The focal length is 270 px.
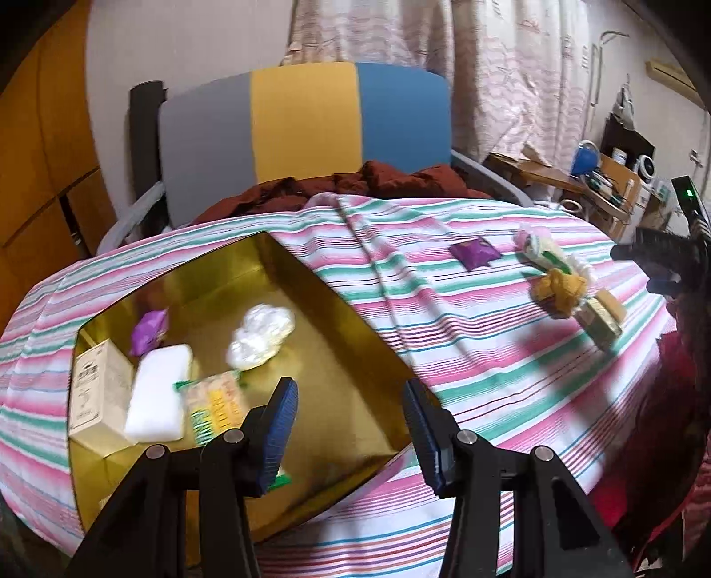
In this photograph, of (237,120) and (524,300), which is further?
(237,120)

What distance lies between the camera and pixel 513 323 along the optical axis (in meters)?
0.281

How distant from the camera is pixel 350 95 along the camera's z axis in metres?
0.740

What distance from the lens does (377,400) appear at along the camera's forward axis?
0.210 metres

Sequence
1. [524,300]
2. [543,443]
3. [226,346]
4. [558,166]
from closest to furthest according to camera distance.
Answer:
[543,443], [226,346], [524,300], [558,166]

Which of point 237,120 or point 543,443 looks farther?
point 237,120

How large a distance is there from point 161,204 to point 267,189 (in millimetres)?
574

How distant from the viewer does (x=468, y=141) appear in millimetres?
900

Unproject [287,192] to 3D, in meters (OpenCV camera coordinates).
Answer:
(-0.163, -0.313, 0.659)

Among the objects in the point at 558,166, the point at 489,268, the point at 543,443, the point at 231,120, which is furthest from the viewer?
the point at 558,166

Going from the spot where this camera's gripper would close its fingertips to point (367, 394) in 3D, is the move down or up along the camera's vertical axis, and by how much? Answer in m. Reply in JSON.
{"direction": "down", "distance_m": 0.032}

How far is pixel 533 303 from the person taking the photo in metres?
0.308

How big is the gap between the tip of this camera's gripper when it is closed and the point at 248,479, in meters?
0.075

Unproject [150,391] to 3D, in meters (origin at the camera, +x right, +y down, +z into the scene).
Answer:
(-0.177, 0.071, 0.189)

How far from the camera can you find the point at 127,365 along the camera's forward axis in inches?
8.43

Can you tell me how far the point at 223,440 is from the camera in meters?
0.071

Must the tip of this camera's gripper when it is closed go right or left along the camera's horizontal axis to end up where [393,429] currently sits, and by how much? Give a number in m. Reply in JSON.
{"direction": "right", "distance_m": 0.034}

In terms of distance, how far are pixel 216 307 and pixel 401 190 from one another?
522 millimetres

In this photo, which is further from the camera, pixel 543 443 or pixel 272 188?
pixel 272 188

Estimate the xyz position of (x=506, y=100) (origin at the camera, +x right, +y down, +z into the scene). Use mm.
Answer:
(669, -898, 759)

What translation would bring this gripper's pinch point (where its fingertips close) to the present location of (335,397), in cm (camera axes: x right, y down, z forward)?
(-1.1, 3.5, 8.3)

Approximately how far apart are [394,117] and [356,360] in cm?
95.4

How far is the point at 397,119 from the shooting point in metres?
0.812

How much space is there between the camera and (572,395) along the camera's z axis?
0.205 m

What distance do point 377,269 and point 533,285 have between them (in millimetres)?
237

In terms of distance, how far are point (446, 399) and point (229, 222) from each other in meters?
0.435

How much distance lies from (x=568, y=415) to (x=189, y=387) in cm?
34.7
